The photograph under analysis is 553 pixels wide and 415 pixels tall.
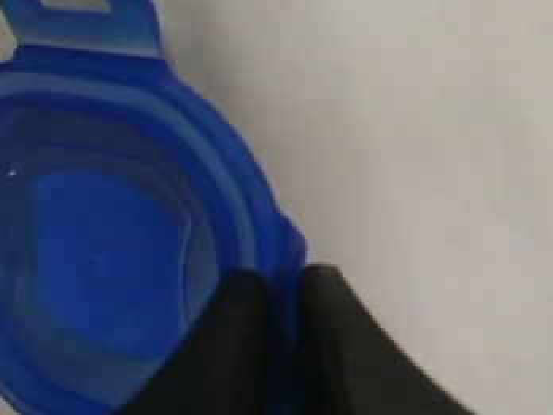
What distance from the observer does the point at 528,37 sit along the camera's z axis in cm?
17.6

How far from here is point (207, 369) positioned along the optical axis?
0.283ft

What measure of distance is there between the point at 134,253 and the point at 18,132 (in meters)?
0.030

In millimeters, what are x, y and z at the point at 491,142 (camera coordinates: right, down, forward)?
(50, -15, 182)

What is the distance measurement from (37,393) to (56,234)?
0.098 feet

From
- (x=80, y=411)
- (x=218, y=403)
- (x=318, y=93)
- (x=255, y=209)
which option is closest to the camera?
(x=218, y=403)

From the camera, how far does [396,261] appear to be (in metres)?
0.189

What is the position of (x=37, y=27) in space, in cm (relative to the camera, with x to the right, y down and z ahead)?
(-4.3, -3.2, 13.8)

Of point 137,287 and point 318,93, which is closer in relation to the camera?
point 137,287

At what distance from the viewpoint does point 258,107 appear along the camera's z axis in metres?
0.178

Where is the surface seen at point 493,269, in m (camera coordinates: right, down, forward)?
(0.052, 0.015, 0.191)

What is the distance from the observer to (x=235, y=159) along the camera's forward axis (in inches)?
4.90

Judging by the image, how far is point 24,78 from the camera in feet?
0.440

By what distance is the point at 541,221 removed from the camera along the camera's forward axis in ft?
0.617

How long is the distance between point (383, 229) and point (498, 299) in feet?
0.108

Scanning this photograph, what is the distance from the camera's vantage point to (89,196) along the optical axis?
14.0 cm

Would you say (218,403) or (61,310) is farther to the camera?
(61,310)

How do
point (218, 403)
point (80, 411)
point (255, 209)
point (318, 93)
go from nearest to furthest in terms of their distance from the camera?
point (218, 403) < point (255, 209) < point (80, 411) < point (318, 93)

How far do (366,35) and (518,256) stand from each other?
64 millimetres

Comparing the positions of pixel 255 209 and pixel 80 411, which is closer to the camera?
pixel 255 209

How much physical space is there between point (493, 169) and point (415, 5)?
42 millimetres

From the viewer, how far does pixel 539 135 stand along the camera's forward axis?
0.183 m
